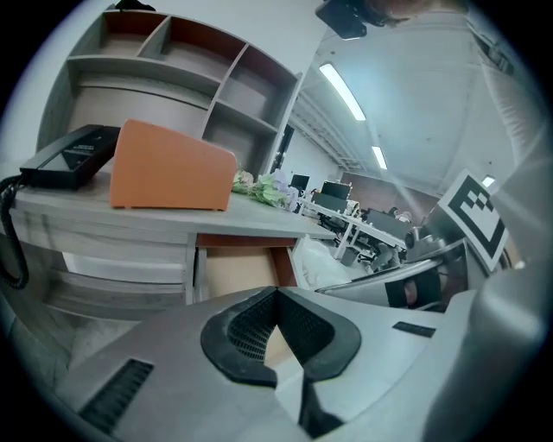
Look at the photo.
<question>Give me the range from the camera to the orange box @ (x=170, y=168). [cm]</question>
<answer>10.3 centimetres</answer>
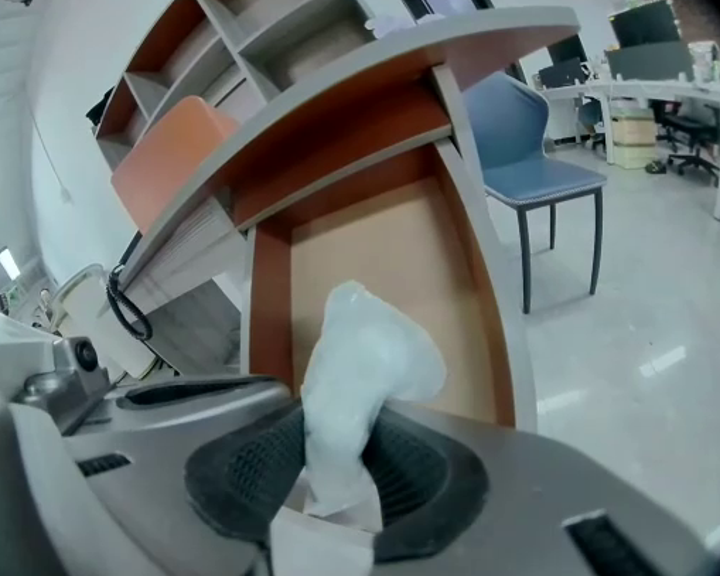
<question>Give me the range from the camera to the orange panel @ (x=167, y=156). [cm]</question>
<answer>13.5 centimetres</answer>
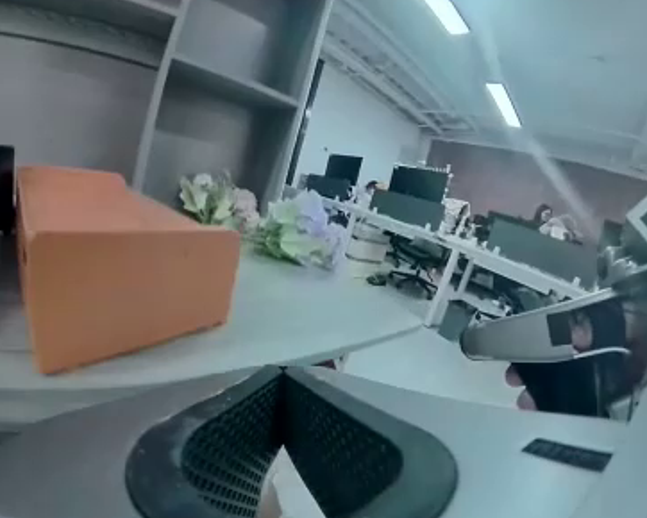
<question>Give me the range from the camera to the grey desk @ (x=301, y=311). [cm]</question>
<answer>28.7 centimetres</answer>
